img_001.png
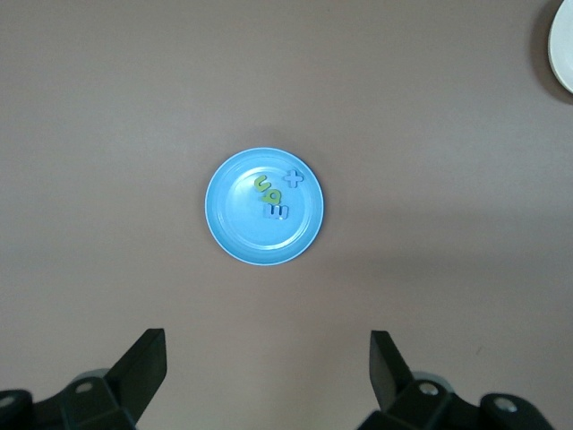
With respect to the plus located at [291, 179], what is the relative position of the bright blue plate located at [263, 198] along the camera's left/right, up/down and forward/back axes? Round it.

left by 0.05 m / down by 0.03 m / forward by 0.01 m

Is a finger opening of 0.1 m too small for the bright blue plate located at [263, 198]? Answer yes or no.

yes

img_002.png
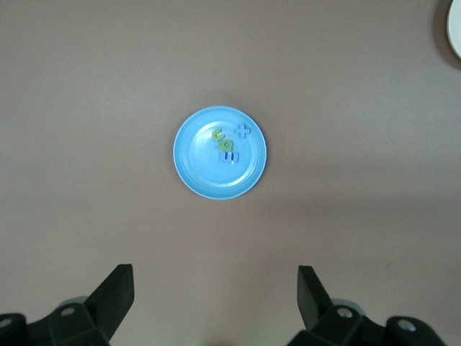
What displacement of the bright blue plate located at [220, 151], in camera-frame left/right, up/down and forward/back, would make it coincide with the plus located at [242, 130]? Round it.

right by 0.05 m / up by 0.05 m / back by 0.01 m

